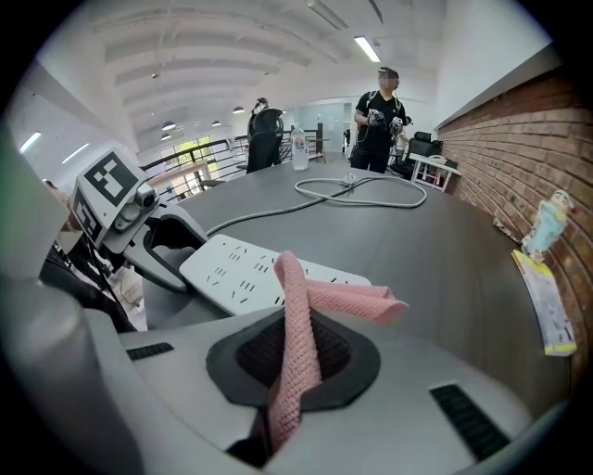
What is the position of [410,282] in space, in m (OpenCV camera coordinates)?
(0.147, 0.061, 0.149)

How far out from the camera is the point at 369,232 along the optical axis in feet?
0.765

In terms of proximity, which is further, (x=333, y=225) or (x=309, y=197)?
(x=309, y=197)

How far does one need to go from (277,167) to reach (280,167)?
0.63 inches

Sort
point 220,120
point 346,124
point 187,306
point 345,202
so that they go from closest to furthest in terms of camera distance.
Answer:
point 187,306, point 345,202, point 220,120, point 346,124

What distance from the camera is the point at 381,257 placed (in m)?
0.187

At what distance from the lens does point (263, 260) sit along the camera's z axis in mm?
160

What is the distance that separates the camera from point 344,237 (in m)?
0.226

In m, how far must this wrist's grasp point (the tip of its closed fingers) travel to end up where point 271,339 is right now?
0.039

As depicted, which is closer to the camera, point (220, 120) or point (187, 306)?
point (187, 306)

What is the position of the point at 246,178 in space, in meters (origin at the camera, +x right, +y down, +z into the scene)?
(-0.222, -0.249, 0.560)

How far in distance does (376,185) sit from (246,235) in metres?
0.434

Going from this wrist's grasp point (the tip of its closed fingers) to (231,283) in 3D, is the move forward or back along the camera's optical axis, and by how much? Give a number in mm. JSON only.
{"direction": "forward", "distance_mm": 30}

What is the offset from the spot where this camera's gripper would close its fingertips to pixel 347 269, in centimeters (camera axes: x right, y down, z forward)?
(7.3, -0.9, 7.1)

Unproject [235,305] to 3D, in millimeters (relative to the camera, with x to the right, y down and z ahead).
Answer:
(-59, 66, 118)

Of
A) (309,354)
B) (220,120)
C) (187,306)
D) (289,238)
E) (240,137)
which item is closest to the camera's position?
(309,354)

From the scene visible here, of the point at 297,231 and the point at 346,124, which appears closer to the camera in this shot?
the point at 297,231

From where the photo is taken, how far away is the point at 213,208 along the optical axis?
1.156 feet

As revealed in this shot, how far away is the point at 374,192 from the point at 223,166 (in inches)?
137.67

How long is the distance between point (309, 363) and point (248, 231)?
9.23 inches

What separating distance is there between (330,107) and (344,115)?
0.563m

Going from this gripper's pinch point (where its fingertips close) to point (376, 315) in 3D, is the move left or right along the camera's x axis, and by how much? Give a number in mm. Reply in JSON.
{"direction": "right", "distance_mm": 74}

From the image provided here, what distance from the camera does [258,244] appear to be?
0.743 ft

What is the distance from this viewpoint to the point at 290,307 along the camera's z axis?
8.7 centimetres

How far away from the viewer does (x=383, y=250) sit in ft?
0.645

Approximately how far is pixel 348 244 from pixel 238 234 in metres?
0.198

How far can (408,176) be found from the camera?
6.748 feet
